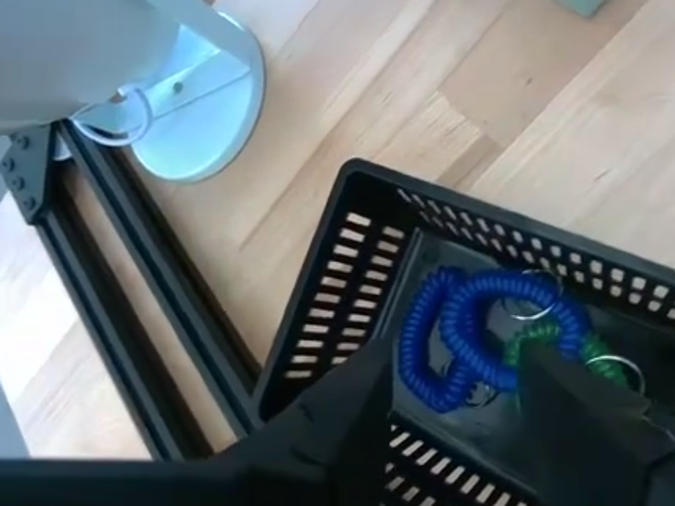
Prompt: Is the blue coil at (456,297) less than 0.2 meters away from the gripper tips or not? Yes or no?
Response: yes

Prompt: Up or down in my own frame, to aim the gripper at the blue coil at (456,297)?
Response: down

